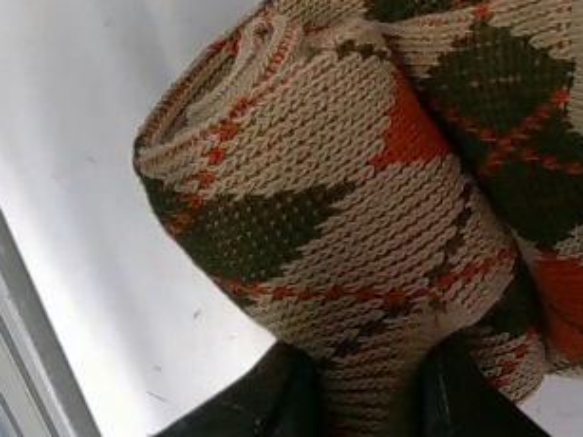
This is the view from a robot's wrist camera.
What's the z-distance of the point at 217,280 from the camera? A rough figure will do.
The depth is 4 in.
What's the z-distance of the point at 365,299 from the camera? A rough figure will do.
The depth is 4 in.
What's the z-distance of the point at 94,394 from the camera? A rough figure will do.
The depth is 11 in.
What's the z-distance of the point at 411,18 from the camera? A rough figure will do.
The depth is 4 in.
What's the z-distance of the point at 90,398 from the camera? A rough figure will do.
The depth is 11 in.
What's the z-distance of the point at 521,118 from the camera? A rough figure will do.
The depth is 4 in.
